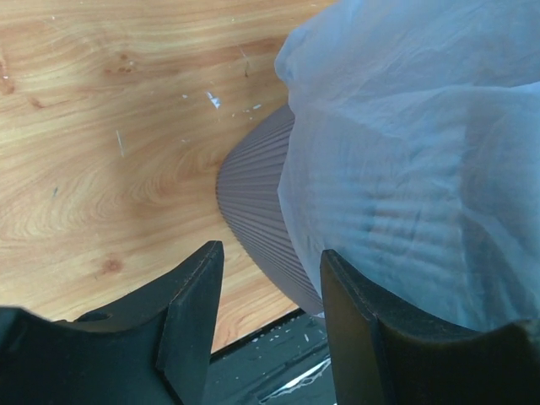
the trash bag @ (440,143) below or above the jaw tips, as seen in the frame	Above
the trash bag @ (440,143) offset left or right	Right by 52 millimetres
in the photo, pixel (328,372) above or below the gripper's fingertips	Below
